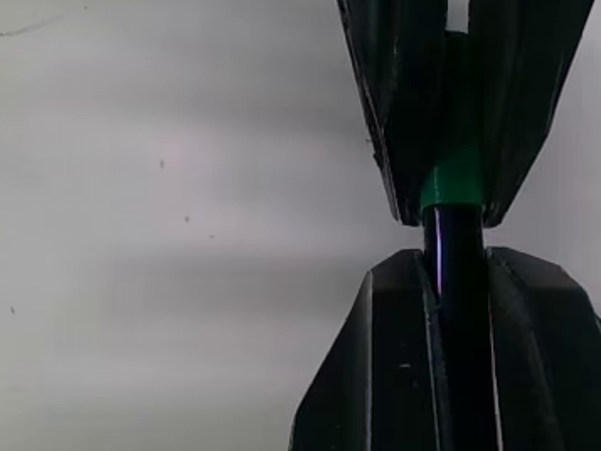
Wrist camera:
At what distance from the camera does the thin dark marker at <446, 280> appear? Approximately 9.1 centimeters
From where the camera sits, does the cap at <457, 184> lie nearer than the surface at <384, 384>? No
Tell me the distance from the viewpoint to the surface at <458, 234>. Approximately 9.3 centimeters
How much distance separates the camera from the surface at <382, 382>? Approximately 6.7 centimeters
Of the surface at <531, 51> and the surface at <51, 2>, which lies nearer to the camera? The surface at <531, 51>
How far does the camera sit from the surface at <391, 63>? Approximately 9.1 centimeters
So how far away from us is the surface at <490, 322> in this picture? Approximately 8.8 centimeters
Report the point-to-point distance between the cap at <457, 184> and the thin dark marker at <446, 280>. Approximately 1.5 centimeters
